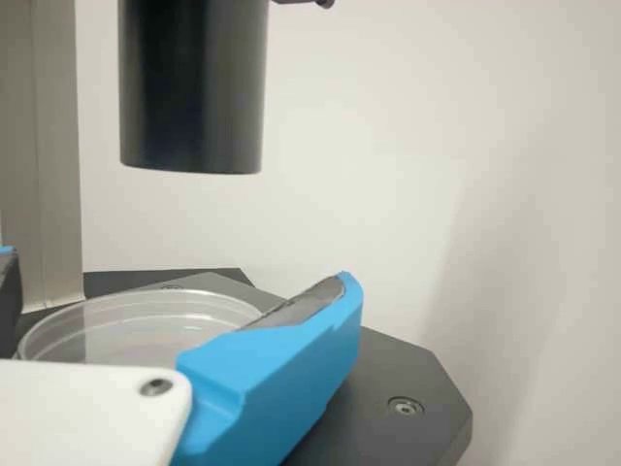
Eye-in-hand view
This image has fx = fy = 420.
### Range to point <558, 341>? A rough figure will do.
approximately 10 inches

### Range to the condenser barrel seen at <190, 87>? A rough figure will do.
approximately 5 inches

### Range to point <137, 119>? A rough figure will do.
approximately 5 inches

